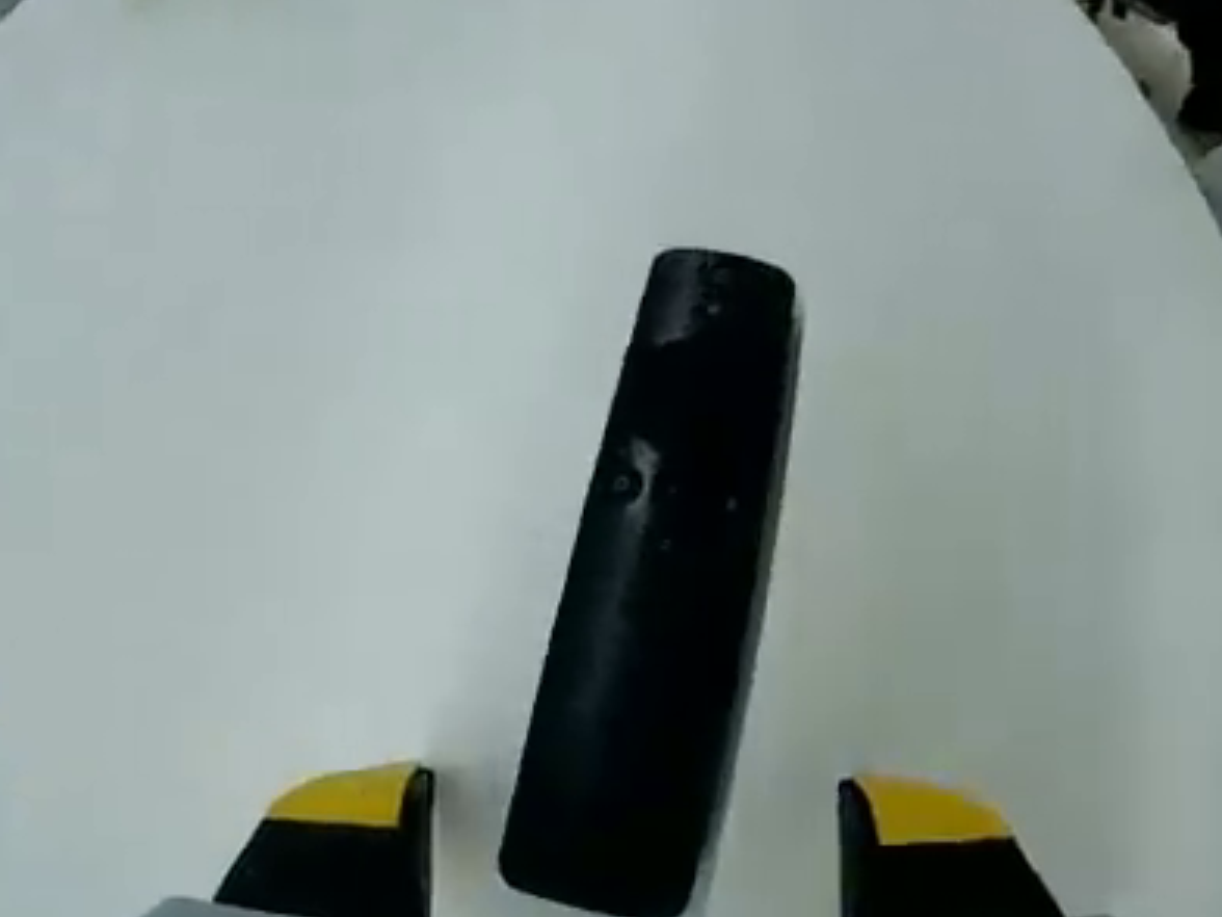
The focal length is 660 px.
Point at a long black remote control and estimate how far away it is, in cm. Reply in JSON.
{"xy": [631, 731], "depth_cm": 12.0}
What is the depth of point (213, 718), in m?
0.125
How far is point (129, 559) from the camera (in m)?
0.138
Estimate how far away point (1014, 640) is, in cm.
14.0
